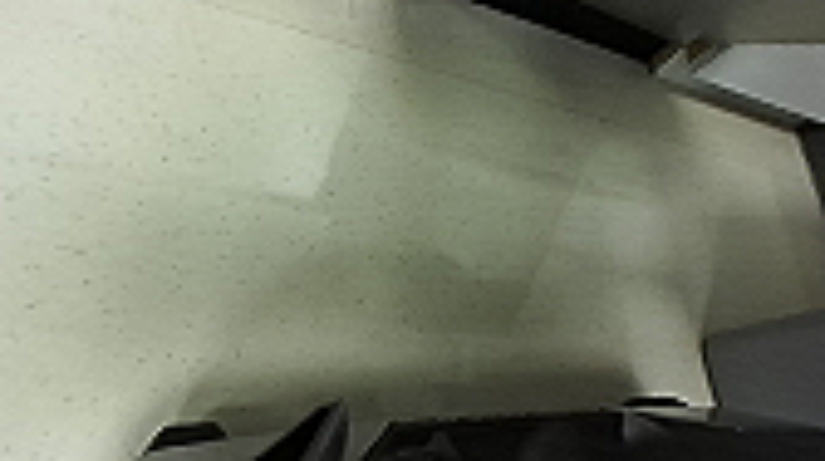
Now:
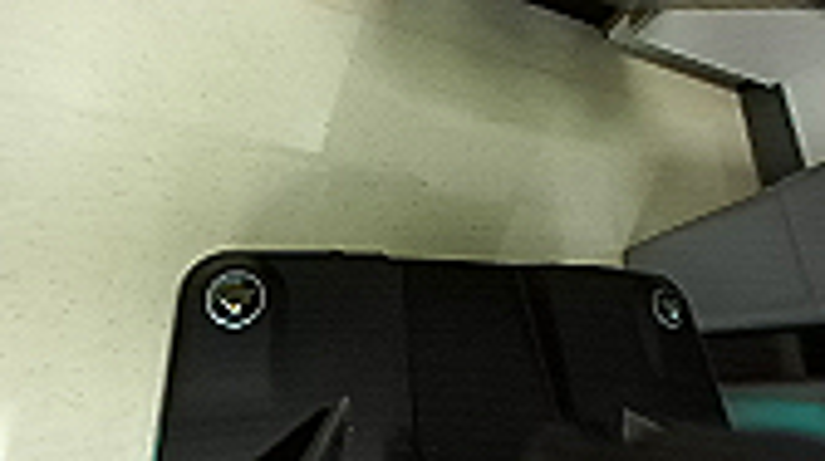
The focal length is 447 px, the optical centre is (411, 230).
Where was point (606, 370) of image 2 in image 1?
out of view
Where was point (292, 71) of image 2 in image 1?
[285, 122]
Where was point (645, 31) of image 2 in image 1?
[706, 69]
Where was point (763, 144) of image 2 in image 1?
out of view
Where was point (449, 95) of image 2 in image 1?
[480, 148]
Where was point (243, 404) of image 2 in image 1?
out of view
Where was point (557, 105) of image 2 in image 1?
[605, 156]
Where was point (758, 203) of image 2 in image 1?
out of view
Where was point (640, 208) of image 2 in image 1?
[710, 280]
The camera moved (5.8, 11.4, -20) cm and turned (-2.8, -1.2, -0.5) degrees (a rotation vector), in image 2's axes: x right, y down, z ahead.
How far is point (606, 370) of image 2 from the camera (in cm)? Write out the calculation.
Match in image 1: out of view, so can't triangulate
Estimated depth: about 53.6 cm
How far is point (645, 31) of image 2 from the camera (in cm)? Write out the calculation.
Match in image 1: (706, 69)
Lens distortion: small
Corrected for the turn = (706, 69) rotated by (2.8, 1.2, 0.5) degrees = (727, 44)
Shift in x = 727 - 645 = 82 px
Pixels from centre = 727 - 411 = 316 px
Depth = (focal length * move right - pixels from centre * move ahead) / shift = (447 * 5.8 - 316 * (-20)) / 82 = (2592.6 - (-6320)) / 82 = 8912.6 / 82 = 108.7 cm
